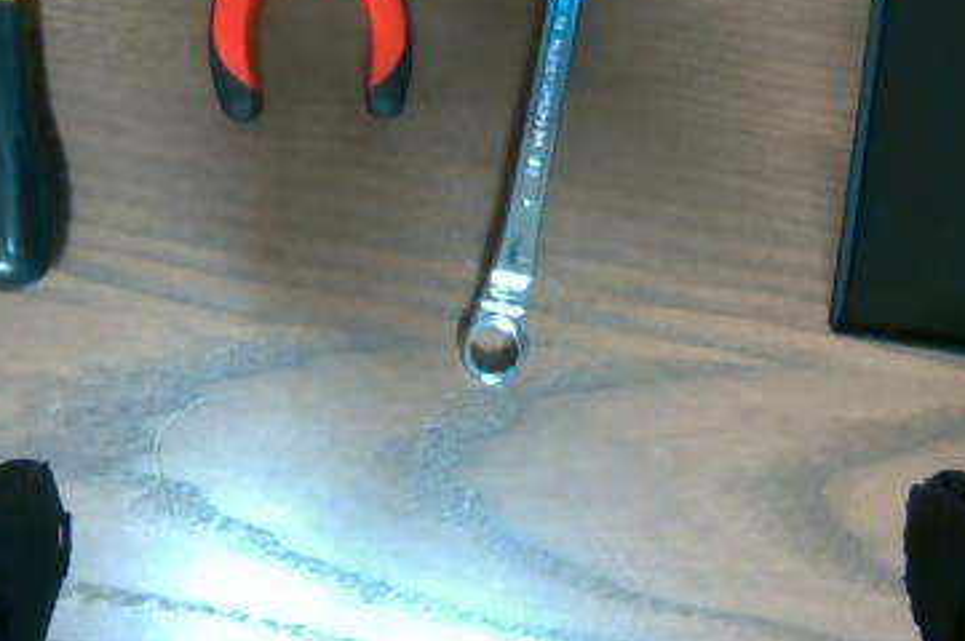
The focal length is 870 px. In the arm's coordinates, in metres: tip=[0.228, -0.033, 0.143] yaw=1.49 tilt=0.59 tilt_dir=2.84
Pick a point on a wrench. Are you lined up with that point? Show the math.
Wrench: at (498, 340)
Spot straight below the gripper: (406, 387)
Gap right in the image ≈ 0.026 m
Gap up in the image ≈ 0.013 m
Image right, in the arm's axes = (cos(yaw), sin(yaw)) = (cos(1.49), sin(1.49)) = (0.081, 0.997)
Image up, in the arm's axes = (-sin(yaw), cos(yaw)) = (-0.997, 0.081)
Move = gap right · image right + gap up · image up = 0.026 · (0.081, 0.997) + 0.013 · (-0.997, 0.081) = (-0.011, 0.027) m
Target = tip + move = (0.228, -0.033) + (-0.011, 0.027) = (0.217, -0.006) m
Length of the move = √((-0.011)² + 0.027²) = 0.029 m
Lined up (within 0.02 m)? 0.029 ≥ 0.02, so no
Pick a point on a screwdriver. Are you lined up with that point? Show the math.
Screwdriver: at (6, 177)
Spot straight below the gripper: (406, 387)
Gap right in the image ≈ -0.103 m
Gap up in the image ≈ 0.054 m
Image right, in the arm's axes = (cos(yaw), sin(yaw)) = (cos(1.49), sin(1.49)) = (0.081, 0.997)
Image up, in the arm's axes = (-sin(yaw), cos(yaw)) = (-0.997, 0.081)
Move = gap right · image right + gap up · image up = -0.103 · (0.081, 0.997) + 0.054 · (-0.997, 0.081) = (-0.062, -0.098) m
Target = tip + move = (0.228, -0.033) + (-0.062, -0.098) = (0.166, -0.131) m
Length of the move = √((-0.062)² + (-0.098)²) = 0.116 m
Lined up (within 0.02 m)? 0.116 ≥ 0.02, so no
